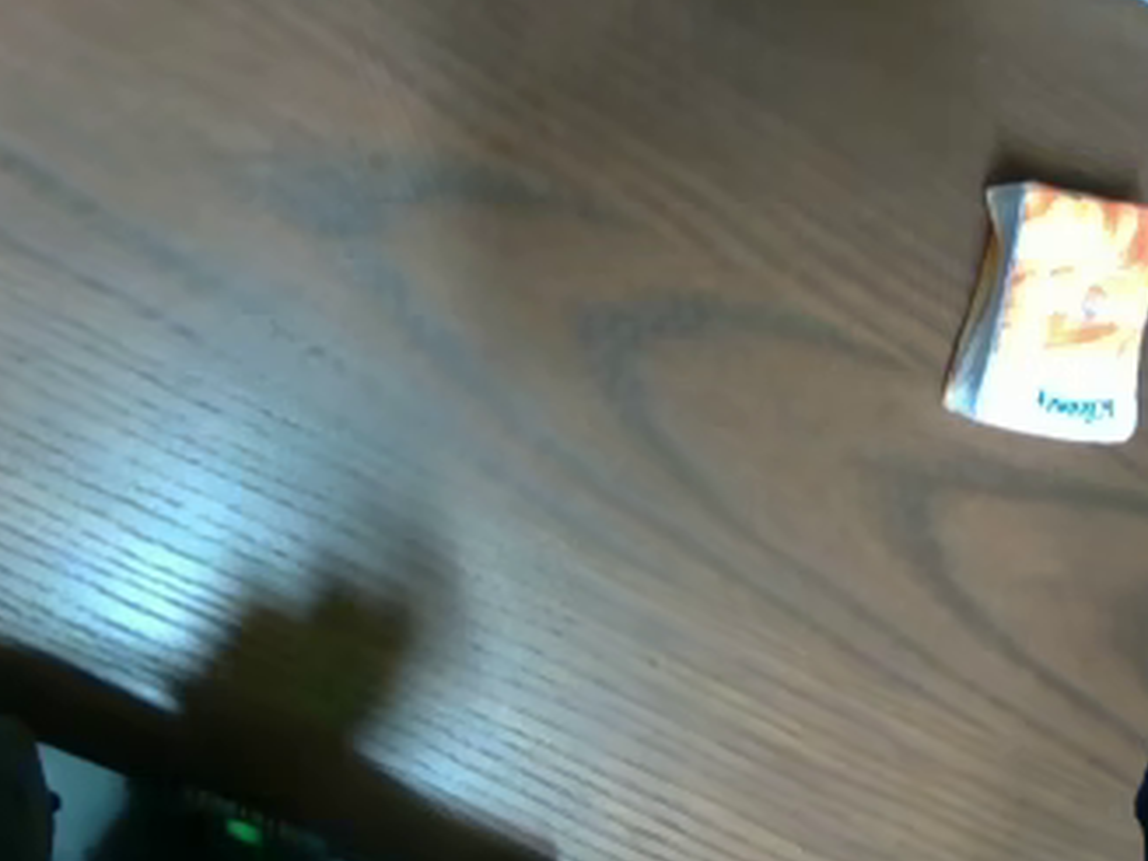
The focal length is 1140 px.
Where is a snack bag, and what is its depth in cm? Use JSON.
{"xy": [1079, 246], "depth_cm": 33.6}
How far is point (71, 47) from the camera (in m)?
0.32
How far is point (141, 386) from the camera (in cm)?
32.6
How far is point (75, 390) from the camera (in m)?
0.32
